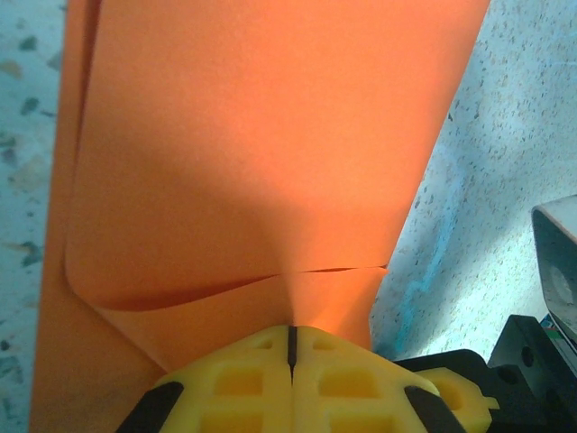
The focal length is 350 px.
> Estimate the true distance between point <90, 141> and point <433, 293>.
15.1 cm.
> Farther one, point <366, 133> or point <24, 122>?
Point <366, 133>.
> Taking point <315, 128> as the reference, how far behind it is point <396, 268> in depth?
4.8 cm.
